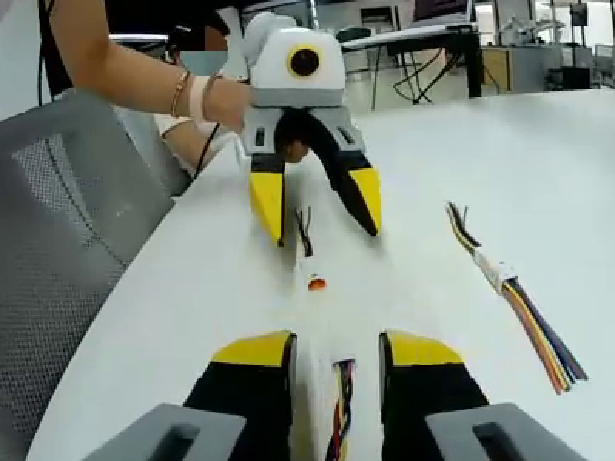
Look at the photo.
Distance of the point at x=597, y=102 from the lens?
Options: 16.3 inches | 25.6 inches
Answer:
16.3 inches
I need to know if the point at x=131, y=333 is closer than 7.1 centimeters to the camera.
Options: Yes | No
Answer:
No
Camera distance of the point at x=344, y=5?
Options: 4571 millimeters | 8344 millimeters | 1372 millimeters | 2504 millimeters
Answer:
4571 millimeters
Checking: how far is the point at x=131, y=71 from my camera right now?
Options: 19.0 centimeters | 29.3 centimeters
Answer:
29.3 centimeters
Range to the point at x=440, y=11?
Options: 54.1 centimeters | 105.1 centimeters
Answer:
54.1 centimeters
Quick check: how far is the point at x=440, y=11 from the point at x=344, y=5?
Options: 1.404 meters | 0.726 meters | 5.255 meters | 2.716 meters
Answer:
5.255 meters
